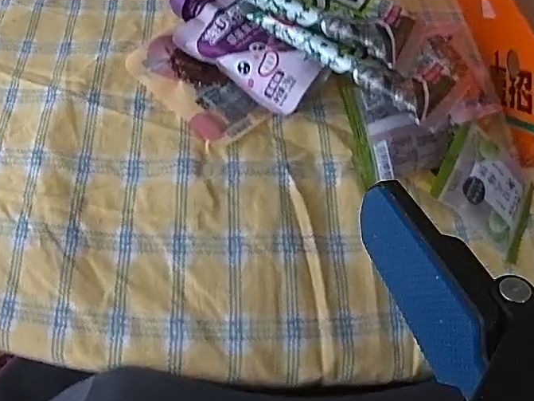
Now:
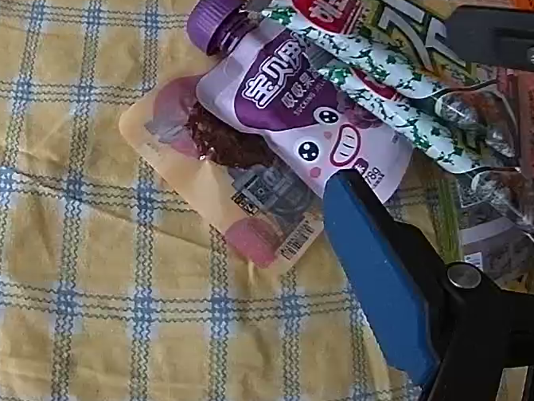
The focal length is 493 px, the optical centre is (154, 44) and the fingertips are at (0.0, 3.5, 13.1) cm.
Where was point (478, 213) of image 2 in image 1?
[380, 111]
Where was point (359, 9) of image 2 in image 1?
out of view
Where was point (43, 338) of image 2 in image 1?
[67, 184]
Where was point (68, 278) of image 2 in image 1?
[87, 149]
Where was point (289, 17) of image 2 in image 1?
out of view
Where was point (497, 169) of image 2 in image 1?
[376, 68]
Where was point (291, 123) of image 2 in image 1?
[232, 51]
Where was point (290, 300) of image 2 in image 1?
[234, 164]
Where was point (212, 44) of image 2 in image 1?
[184, 11]
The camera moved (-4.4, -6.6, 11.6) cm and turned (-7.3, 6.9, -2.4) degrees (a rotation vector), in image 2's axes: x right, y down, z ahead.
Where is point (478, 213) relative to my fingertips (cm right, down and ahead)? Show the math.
In image 1: (380, 111)
Lens distortion: too large to triangulate
Depth by eye ≈ 17.6 cm
Right of the camera ≈ 14.5 cm
Down from the camera ≈ 7.6 cm
Offset = (right, down, depth) - fingertips = (14.5, 7.6, 17.6) - (0.0, 3.5, 13.1) = (14.5, 4.1, 4.5) cm
Between the fingers? no
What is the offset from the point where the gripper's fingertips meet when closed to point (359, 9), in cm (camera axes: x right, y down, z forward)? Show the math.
In image 1: out of view, so can't triangulate
Depth by eye ≈ 20.0 cm
Right of the camera ≈ 8.9 cm
Down from the camera ≈ -1.5 cm
Offset = (right, down, depth) - fingertips = (8.9, -1.5, 20.0) - (0.0, 3.5, 13.1) = (8.9, -5.0, 6.9) cm
Between the fingers? no
